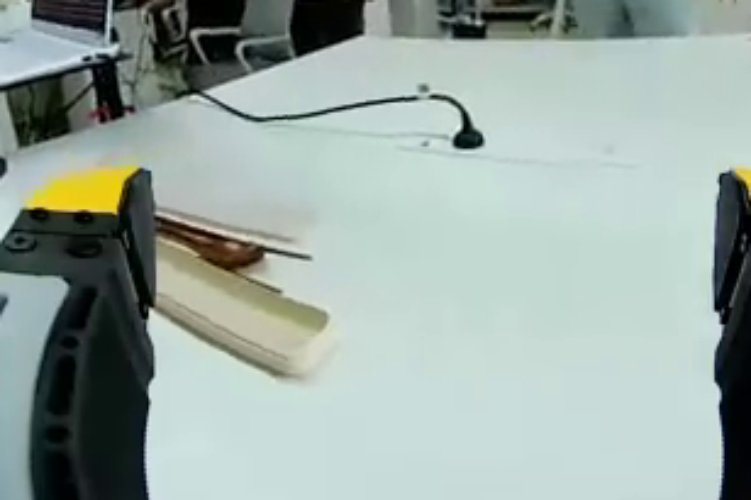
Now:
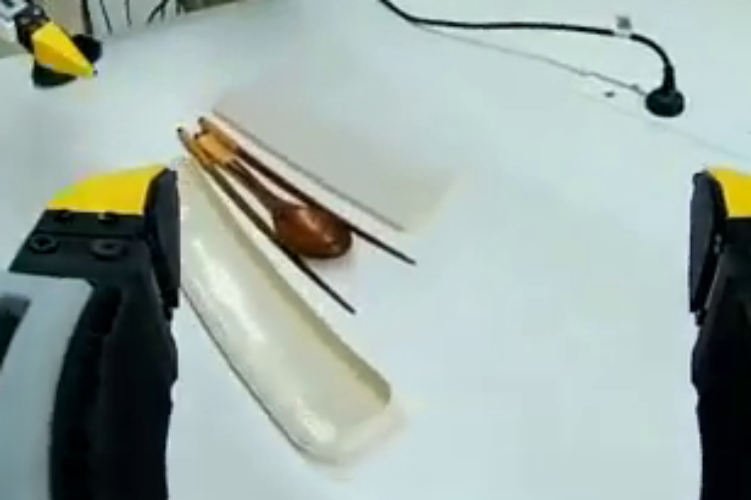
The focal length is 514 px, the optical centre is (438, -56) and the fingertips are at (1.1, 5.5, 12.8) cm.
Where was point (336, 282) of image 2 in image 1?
[258, 277]
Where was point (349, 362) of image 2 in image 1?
[288, 316]
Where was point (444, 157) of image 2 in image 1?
[306, 202]
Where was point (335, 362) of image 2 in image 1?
[277, 318]
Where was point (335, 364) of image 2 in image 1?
[278, 319]
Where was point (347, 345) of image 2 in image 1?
[282, 308]
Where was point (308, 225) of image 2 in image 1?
[227, 245]
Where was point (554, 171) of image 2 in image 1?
[391, 194]
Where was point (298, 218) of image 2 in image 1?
[218, 243]
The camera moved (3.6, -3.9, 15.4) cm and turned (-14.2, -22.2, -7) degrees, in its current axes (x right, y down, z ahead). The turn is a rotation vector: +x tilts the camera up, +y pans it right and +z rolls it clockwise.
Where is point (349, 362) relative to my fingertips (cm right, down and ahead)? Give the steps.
In image 1: (288, 316)
Lens distortion: too large to triangulate
Depth ≈ 18.9 cm
Right of the camera ≈ -4.4 cm
Down from the camera ≈ 20.7 cm
Offset = (right, down, depth) − fingertips = (-4.4, 20.7, 18.9) − (1.1, 5.5, 12.8) = (-5.5, 15.2, 6.1) cm
Between the fingers? no
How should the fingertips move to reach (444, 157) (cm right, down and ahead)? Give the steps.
In image 1: (306, 202)
Lens distortion: too large to triangulate
Depth ≈ 36.9 cm
Right of the camera ≈ 0.5 cm
Down from the camera ≈ 16.2 cm
Offset = (right, down, depth) − fingertips = (0.5, 16.2, 36.9) − (1.1, 5.5, 12.8) = (-0.6, 10.7, 24.1) cm
Between the fingers? no
